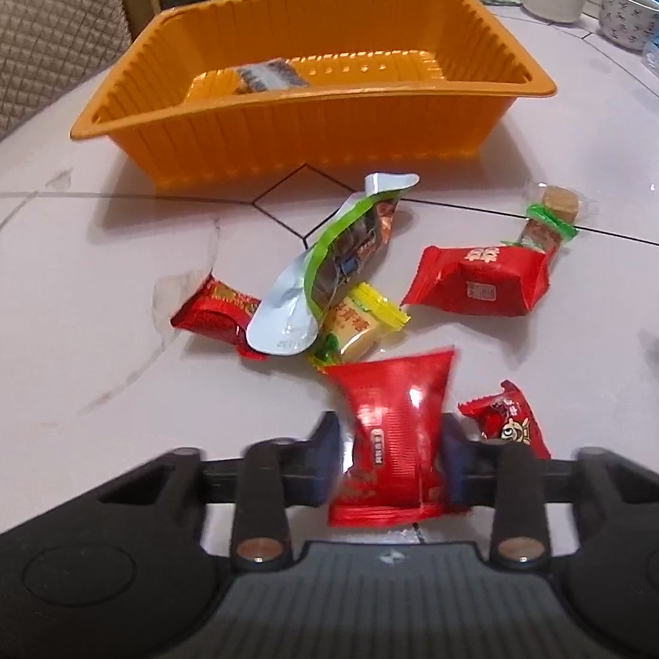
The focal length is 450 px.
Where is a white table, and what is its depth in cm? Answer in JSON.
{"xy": [641, 317], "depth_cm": 21.5}
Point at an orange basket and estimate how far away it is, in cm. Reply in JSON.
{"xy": [307, 113], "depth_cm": 22.0}
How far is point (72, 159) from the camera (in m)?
0.279
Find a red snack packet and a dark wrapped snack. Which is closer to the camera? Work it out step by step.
Red snack packet: at (396, 413), depth ≈ 14.5 cm
Dark wrapped snack: at (271, 78), depth ≈ 28.1 cm
Depths: 14.5 < 28.1
Answer: red snack packet
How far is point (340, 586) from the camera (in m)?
0.053
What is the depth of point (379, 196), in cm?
21.2
